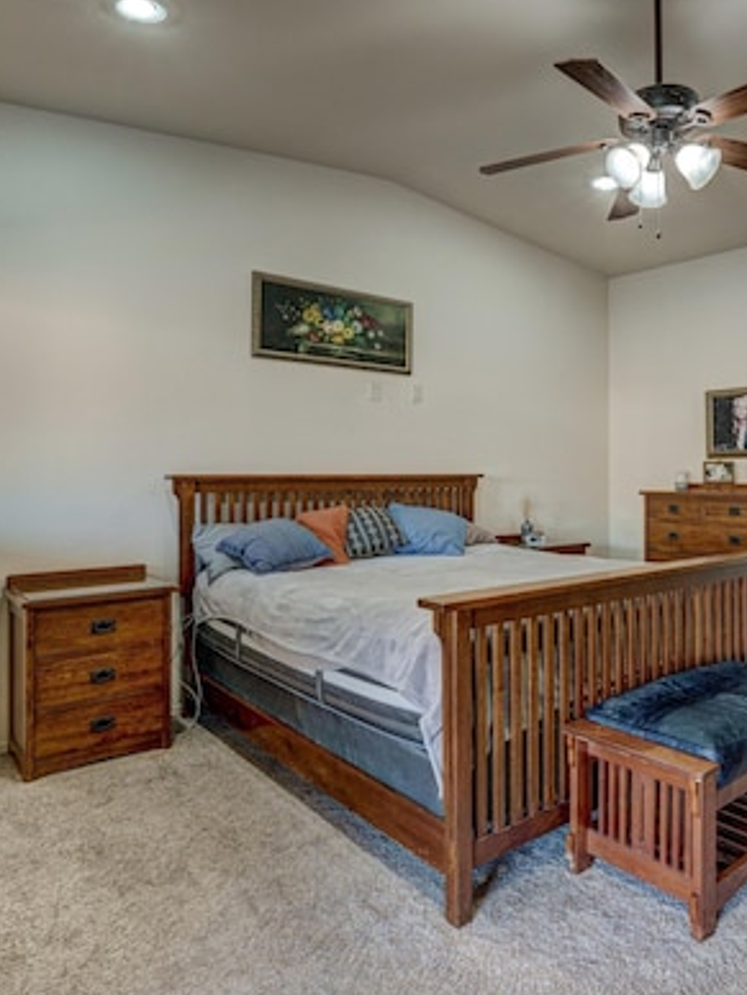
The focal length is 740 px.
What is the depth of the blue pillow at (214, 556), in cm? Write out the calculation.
Opposite edges: (211, 524), (211, 581)
Actual size ≈ 29.0 cm
Apparent size = 581 - 524 = 57 px
Depth = focal length × actual size / apparent size = 740 × 29.0 / 57 = 376.5 cm
